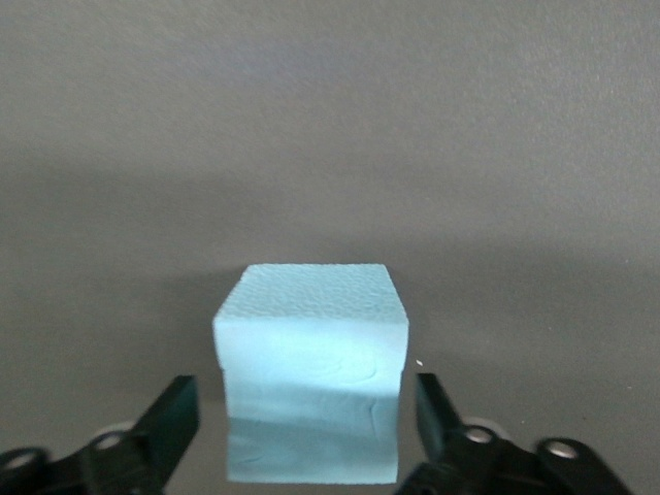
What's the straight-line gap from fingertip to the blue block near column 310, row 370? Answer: 1.8in
